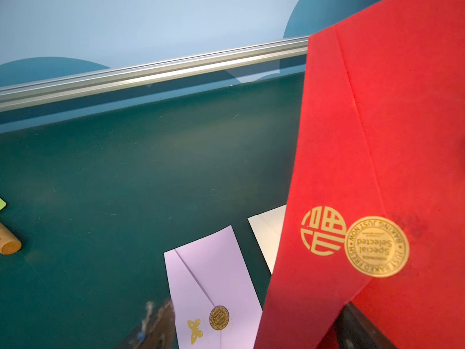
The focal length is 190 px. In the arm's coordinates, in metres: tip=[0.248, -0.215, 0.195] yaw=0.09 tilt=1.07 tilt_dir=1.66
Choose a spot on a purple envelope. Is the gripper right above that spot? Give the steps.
Purple envelope: at (211, 278)
Spot straight below the gripper: (253, 321)
Gap right in the image ~ -0.058 m
Gap up in the image ~ 0.048 m
Image right, in the arm's axes = (cos(yaw), sin(yaw)) = (cos(0.09), sin(0.09)) = (0.996, 0.090)
Image up, in the arm's axes = (-sin(yaw), cos(yaw)) = (-0.090, 0.996)
Move = gap right * image right + gap up * image up = -0.058 * (0.996, 0.090) + 0.048 * (-0.090, 0.996) = (-0.062, 0.043) m
Goal = tip + move = (0.248, -0.215) + (-0.062, 0.043) = (0.186, -0.172) m
Length of the move = sqrt((-0.062)**2 + 0.043**2) = 0.075 m
Lined up (within 0.02 m)? 0.075 >= 0.02, so no
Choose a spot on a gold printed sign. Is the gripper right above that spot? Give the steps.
Gold printed sign: at (323, 230)
Spot straight below the gripper: (253, 321)
Gap right in the image ~ 0.037 m
Gap up in the image ~ 0.030 m
Image right, in the arm's axes = (cos(yaw), sin(yaw)) = (cos(0.09), sin(0.09)) = (0.996, 0.090)
Image up, in the arm's axes = (-sin(yaw), cos(yaw)) = (-0.090, 0.996)
Move = gap right * image right + gap up * image up = 0.037 * (0.996, 0.090) + 0.030 * (-0.090, 0.996) = (0.034, 0.033) m
Goal = tip + move = (0.248, -0.215) + (0.034, 0.033) = (0.282, -0.182) m
Length of the move = sqrt(0.034**2 + 0.033**2) = 0.047 m
Lined up (within 0.02 m)? 0.047 >= 0.02, so no
